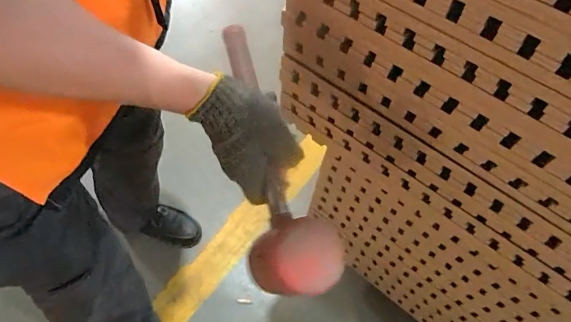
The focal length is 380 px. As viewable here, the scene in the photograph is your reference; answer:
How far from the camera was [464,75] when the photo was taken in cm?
34.1

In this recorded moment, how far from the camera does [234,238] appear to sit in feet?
3.37

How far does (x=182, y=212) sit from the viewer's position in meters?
1.02

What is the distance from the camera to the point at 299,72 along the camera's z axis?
1.598ft

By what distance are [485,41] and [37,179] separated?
0.50m

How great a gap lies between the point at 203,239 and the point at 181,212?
0.302ft

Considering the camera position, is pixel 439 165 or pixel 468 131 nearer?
pixel 468 131

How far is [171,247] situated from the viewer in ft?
3.33

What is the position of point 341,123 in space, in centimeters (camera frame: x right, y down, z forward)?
(7.4, -5.0, 50.0)

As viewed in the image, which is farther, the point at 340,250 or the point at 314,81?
the point at 314,81

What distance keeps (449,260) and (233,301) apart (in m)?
0.55

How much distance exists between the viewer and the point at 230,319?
93.1 centimetres

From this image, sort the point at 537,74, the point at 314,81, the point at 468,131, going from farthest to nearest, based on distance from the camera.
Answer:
1. the point at 314,81
2. the point at 468,131
3. the point at 537,74

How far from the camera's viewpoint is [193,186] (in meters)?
1.05

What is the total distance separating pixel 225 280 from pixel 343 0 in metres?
0.79

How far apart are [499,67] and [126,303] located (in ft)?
2.25

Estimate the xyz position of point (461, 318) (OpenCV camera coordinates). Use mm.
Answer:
(334, 298, 719)

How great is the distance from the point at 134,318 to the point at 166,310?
17.6cm

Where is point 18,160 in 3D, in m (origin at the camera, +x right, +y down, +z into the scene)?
(-0.304, 0.000, 0.430)

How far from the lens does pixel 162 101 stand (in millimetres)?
331

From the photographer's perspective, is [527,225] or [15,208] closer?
[527,225]

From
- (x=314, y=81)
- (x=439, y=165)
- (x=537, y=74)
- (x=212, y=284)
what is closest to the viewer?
(x=537, y=74)

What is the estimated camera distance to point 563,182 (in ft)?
1.12
